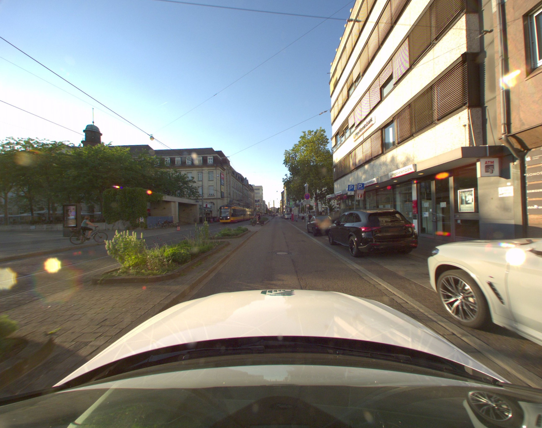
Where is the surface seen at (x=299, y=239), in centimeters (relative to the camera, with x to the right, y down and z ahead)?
(152, 162, 1265)

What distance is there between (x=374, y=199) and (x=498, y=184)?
10179 mm

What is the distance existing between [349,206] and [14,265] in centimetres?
2172

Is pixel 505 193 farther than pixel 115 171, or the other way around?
pixel 115 171

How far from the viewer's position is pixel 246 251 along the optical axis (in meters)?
8.61

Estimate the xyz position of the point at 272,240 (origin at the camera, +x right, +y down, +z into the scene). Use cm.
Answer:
(-15, 164, 1219)

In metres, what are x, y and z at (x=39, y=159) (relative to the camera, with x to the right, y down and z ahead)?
(-32.27, -7.26, 27.84)

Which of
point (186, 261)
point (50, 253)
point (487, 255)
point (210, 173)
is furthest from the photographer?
point (210, 173)

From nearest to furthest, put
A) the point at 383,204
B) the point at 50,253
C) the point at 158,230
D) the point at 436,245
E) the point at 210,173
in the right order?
the point at 436,245
the point at 50,253
the point at 383,204
the point at 158,230
the point at 210,173

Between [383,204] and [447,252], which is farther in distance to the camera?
[383,204]

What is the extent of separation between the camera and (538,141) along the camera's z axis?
18.2ft

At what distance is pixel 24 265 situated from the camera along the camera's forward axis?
23.3ft

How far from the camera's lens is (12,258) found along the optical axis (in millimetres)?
8035

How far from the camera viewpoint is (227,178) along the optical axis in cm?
6888

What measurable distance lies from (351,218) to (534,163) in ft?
16.7

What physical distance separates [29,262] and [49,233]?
21646 millimetres

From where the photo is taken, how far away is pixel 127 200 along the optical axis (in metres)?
23.9

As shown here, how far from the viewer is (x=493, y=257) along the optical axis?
7.56 feet

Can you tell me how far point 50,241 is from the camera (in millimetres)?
14292

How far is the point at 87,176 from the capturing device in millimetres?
26039

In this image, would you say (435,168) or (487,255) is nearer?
(487,255)

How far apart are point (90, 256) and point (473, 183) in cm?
1525

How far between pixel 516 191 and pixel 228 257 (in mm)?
9289
